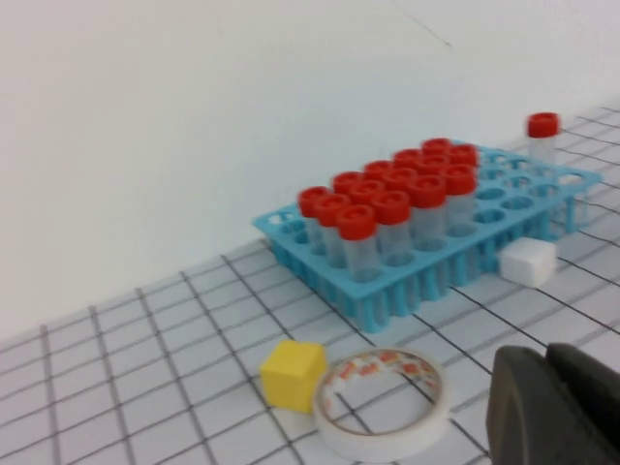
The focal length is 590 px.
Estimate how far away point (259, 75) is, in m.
0.588
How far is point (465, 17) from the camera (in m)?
0.684
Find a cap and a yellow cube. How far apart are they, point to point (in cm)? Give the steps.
Cap: pixel (356, 222), depth ≈ 42.3 cm
Yellow cube: pixel (292, 372), depth ≈ 39.2 cm
Difference across the image ≈ 11.0 cm
Depth difference = 42.3 − 39.2 = 3.1 cm
Distance = √(difference across the image² + depth difference²) = √(11.0² + 3.1²) = 11.4 cm
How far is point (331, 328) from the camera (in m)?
0.486
